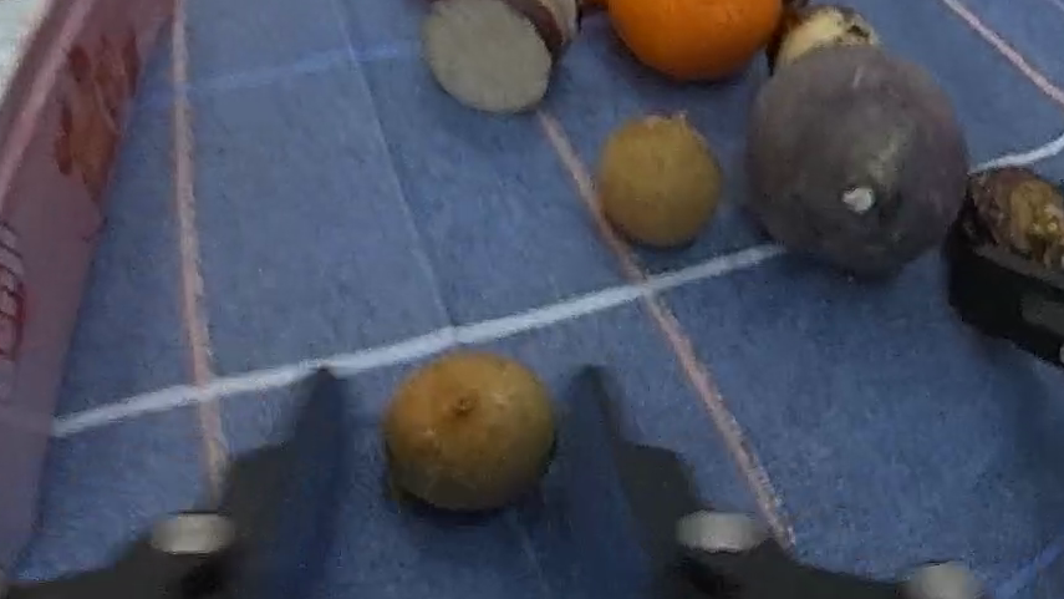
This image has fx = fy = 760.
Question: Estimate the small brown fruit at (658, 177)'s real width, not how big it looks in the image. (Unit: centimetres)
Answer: ~2.7 cm

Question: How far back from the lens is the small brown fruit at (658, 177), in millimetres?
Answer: ~148 mm

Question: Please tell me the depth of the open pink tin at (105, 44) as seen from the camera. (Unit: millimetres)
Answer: ~169 mm

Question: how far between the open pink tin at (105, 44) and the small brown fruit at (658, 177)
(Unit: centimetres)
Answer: ~13.1 cm

